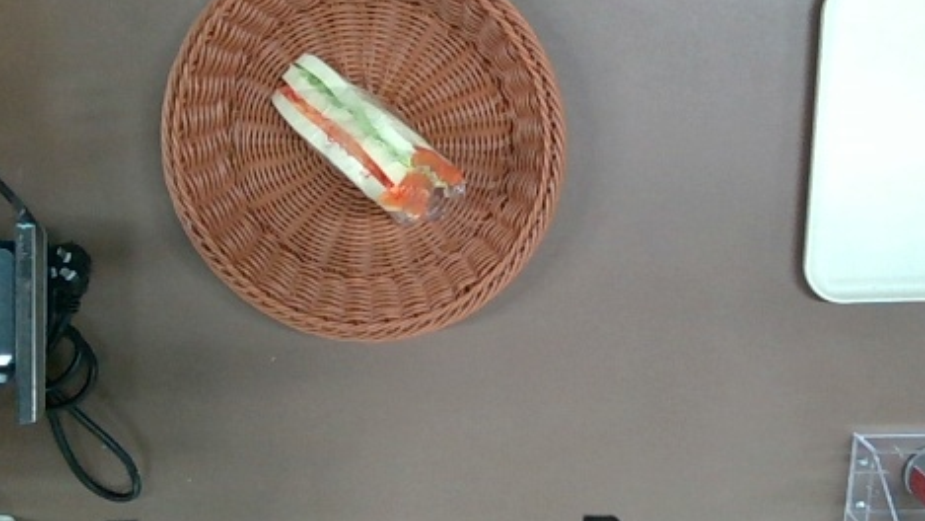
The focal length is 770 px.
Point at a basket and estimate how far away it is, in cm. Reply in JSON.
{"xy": [397, 14], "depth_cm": 57.5}
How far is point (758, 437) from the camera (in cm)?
66.2
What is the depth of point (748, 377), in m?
0.65
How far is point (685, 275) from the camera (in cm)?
63.3
